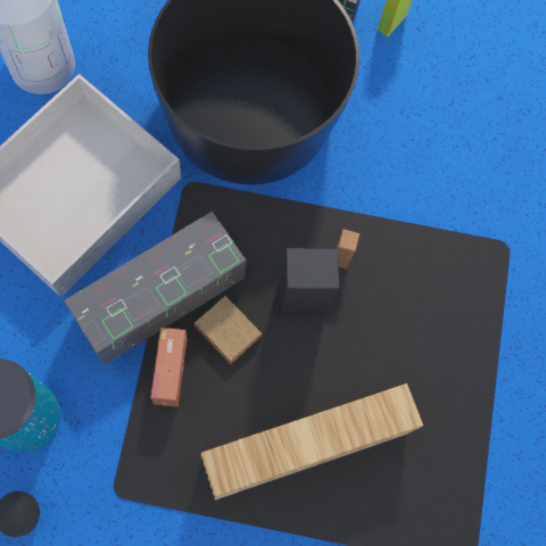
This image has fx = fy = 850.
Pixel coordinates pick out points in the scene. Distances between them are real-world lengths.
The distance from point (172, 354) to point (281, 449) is 13.3 cm.
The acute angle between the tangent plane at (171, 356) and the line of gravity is 90 degrees.
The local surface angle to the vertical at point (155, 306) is 89 degrees.
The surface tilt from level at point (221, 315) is 0 degrees.
